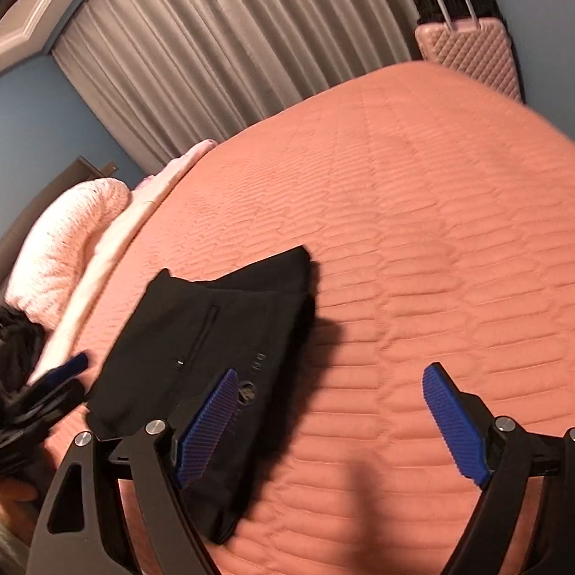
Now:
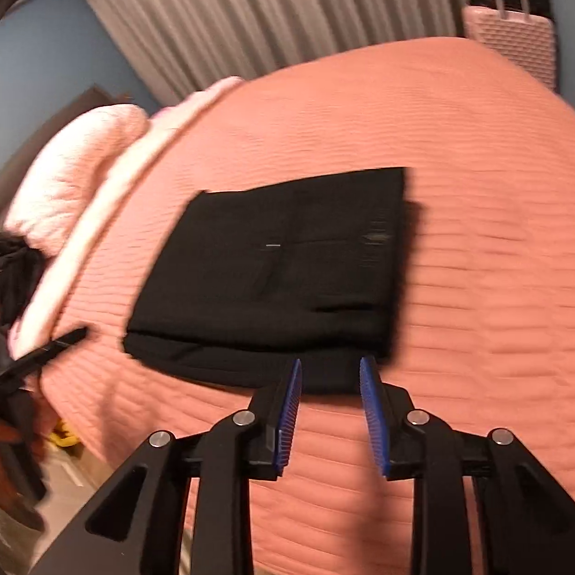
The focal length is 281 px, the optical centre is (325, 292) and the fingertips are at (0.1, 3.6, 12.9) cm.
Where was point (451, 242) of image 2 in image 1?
[361, 310]
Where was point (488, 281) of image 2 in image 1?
[399, 351]
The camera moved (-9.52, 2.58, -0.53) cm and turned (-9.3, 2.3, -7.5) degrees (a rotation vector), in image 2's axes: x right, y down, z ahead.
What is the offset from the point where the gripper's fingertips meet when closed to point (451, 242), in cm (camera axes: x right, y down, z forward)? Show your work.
Same point in image 1: (361, 310)
Lens distortion: too large to triangulate
Depth by eye ≈ 23.5 cm
Right of the camera ≈ 11.5 cm
Down from the camera ≈ -4.5 cm
Offset = (right, down, depth) - fingertips = (11.5, -4.5, 23.5) - (0.1, 3.6, 12.9) = (11.4, -8.1, 10.6) cm
Between the fingers? no
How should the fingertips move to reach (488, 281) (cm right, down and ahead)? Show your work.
Same point in image 1: (399, 351)
Lens distortion: too large to triangulate
Depth by eye ≈ 20.4 cm
Right of the camera ≈ 13.5 cm
Down from the camera ≈ -0.9 cm
Offset = (right, down, depth) - fingertips = (13.5, -0.9, 20.4) - (0.1, 3.6, 12.9) = (13.4, -4.5, 7.5) cm
Between the fingers? no
